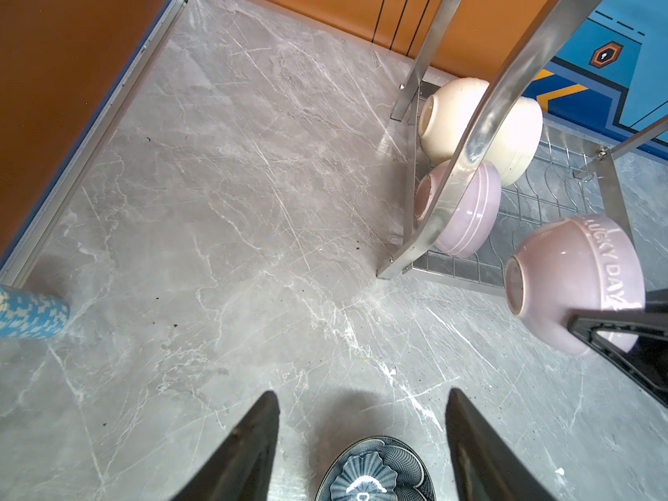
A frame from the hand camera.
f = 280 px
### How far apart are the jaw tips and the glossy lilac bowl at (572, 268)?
190 millimetres

